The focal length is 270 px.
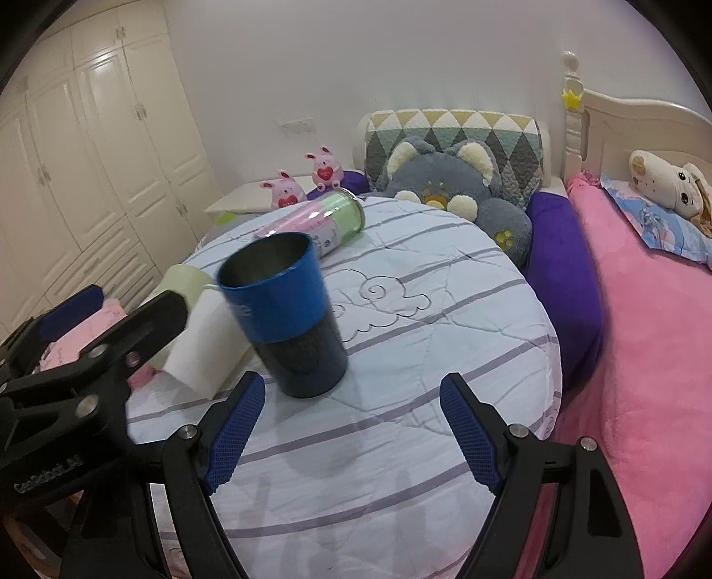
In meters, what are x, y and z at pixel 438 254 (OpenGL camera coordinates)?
(0.100, 0.059, -0.299)

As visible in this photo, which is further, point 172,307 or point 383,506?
point 383,506

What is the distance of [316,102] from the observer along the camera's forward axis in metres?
1.069

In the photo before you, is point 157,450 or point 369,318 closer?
point 157,450

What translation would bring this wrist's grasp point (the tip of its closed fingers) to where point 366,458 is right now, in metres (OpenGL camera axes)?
(0.009, -0.064, -0.031)

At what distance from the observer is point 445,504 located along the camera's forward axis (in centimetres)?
12.6

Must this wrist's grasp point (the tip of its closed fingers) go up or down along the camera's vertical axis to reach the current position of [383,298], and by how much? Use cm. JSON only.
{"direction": "up", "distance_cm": 4.4}

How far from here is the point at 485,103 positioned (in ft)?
2.416

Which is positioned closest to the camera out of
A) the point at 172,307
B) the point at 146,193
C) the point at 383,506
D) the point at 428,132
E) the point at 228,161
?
the point at 172,307

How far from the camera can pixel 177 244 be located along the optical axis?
169.2 centimetres

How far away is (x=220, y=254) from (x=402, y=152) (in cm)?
70.0

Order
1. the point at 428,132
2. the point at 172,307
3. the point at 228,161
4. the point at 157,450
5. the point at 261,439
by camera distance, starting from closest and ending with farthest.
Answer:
1. the point at 157,450
2. the point at 172,307
3. the point at 261,439
4. the point at 428,132
5. the point at 228,161

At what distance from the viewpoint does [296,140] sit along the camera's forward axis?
129.0 cm

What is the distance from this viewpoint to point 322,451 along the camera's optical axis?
0.170 metres

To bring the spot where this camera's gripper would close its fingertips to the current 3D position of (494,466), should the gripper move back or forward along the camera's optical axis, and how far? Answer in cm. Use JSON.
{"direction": "back", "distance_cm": 6.8}

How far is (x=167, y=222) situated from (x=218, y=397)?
192.3cm

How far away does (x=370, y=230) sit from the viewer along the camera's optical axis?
0.363m

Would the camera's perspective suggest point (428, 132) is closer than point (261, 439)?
No

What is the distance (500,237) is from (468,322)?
0.553m

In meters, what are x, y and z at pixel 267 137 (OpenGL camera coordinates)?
(-0.498, 0.998, -1.357)

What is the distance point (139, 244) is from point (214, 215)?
60.6 centimetres

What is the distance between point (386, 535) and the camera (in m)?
0.119

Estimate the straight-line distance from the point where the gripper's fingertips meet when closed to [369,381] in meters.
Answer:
0.079

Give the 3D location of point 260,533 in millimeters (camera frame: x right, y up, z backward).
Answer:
(-60, -151, -128)

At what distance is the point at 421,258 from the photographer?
0.298m

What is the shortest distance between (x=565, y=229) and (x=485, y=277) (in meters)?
0.485

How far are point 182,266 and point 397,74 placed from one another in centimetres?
111.6
